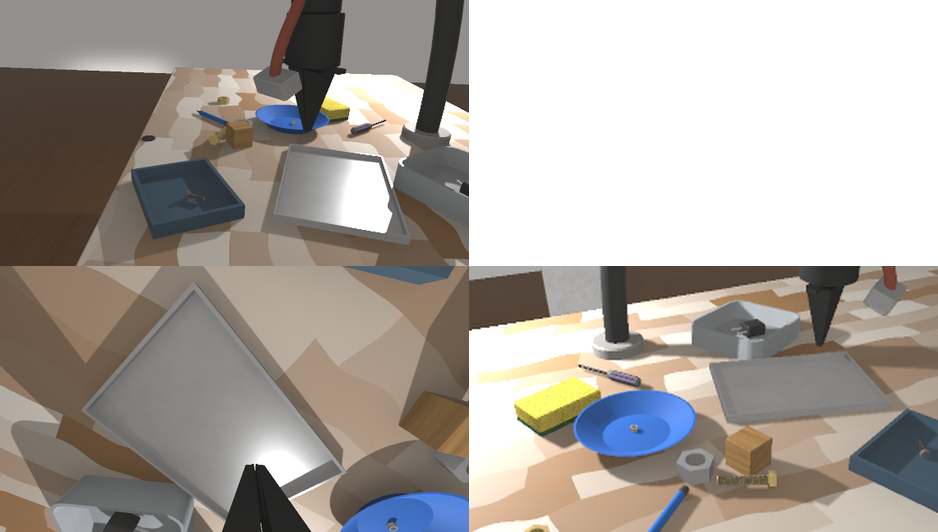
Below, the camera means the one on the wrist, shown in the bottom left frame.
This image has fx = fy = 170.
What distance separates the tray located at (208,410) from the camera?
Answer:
Along the camera's viewing axis, the tray located at (208,410) is 17.3 cm out.
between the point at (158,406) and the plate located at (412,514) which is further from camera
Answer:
Measured from the camera, the farther of the point at (158,406) and the plate located at (412,514) is the plate located at (412,514).
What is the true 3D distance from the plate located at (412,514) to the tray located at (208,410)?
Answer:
The tray located at (208,410) lies at a distance from the plate located at (412,514) of about 28.1 cm.
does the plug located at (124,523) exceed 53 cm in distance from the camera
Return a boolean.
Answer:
False
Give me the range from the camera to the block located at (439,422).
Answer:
The block located at (439,422) appears at a camera distance of 13.9 cm.
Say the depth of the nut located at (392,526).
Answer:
The nut located at (392,526) sits 21.9 cm from the camera.
